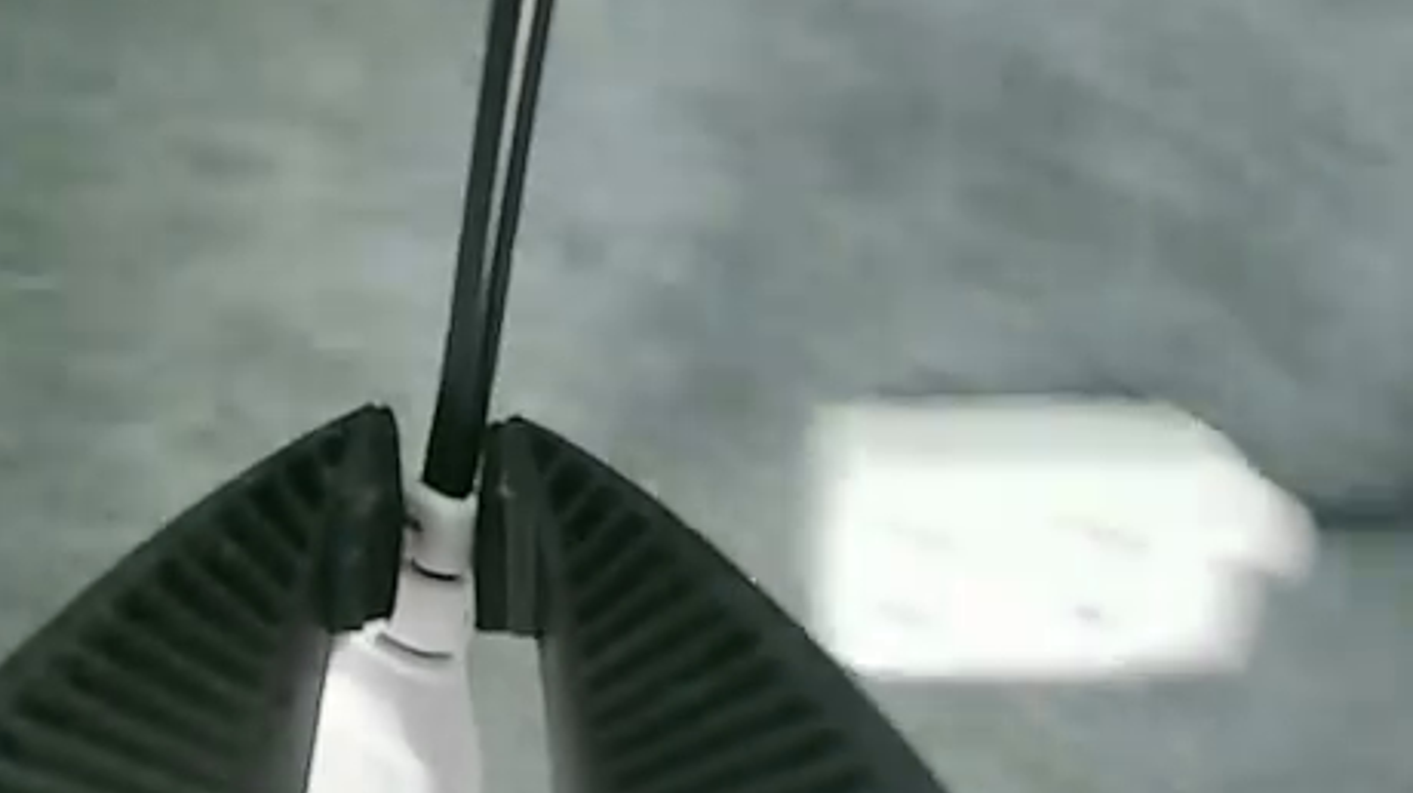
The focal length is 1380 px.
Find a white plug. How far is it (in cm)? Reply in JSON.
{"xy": [1005, 539], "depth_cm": 17.0}
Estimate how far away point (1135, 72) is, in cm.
17.2
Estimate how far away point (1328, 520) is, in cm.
18.9
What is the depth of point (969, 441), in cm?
17.6
